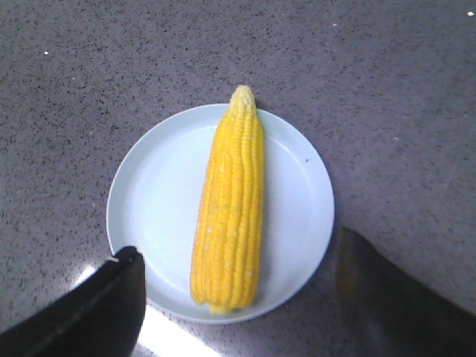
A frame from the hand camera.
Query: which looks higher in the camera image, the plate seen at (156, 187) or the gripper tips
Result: The plate seen at (156, 187).
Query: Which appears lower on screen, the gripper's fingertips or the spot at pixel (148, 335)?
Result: The spot at pixel (148, 335).
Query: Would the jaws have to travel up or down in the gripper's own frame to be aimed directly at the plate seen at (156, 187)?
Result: Down.
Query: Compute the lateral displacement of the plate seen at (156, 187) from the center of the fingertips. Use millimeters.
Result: 75 millimeters to the left.
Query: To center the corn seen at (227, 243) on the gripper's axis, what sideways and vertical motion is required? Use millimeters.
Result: 10 millimeters to the left / 69 millimeters down.
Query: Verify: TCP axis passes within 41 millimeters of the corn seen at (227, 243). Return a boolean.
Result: False
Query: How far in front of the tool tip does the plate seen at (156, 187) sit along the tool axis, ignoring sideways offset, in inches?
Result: ~7.9 inches.
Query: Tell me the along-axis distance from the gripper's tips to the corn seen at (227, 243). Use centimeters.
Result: ~12.7 centimeters.
